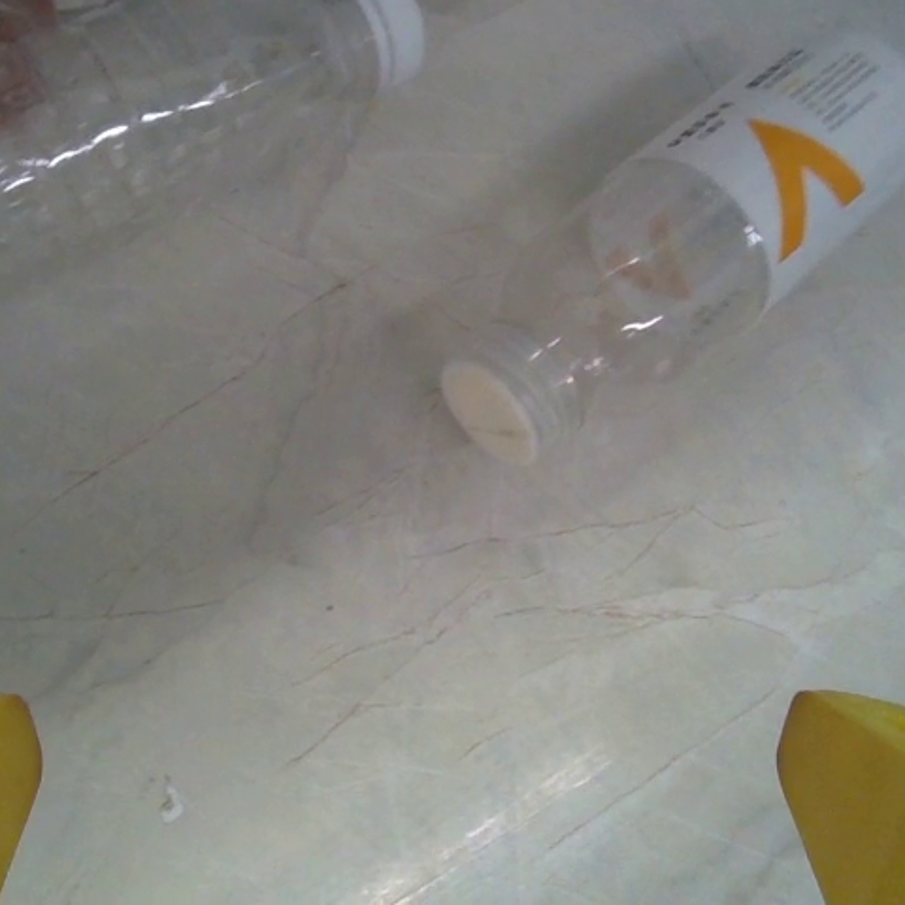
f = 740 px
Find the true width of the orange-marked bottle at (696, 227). Maybe 6.2 centimeters.
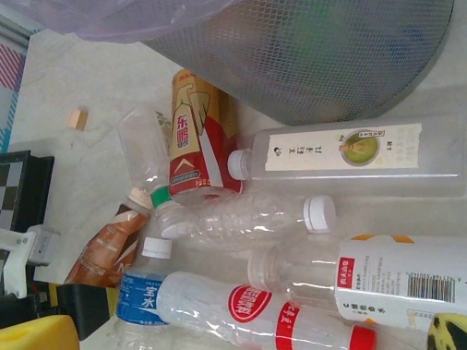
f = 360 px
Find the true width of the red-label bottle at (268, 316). Maybe 4.8 centimeters.
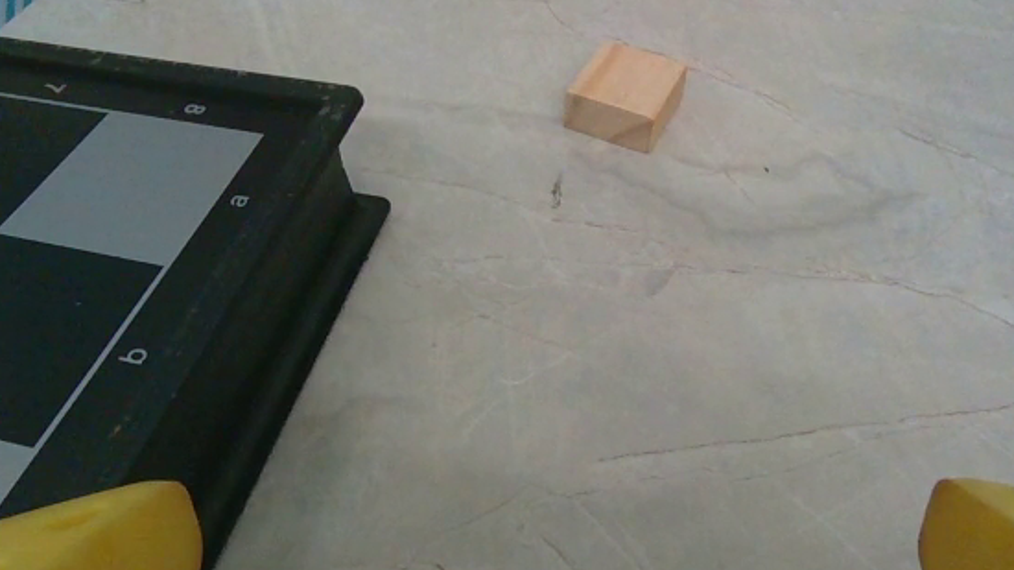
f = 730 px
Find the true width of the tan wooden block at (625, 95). Maybe 3.3 centimeters.
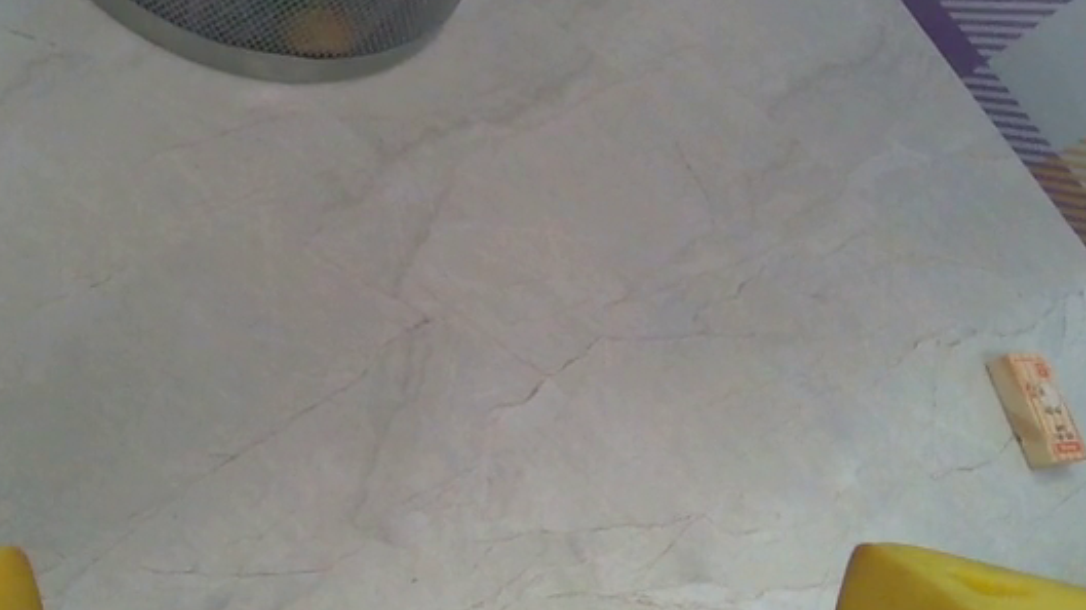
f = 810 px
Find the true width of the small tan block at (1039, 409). Maybe 3.2 centimeters.
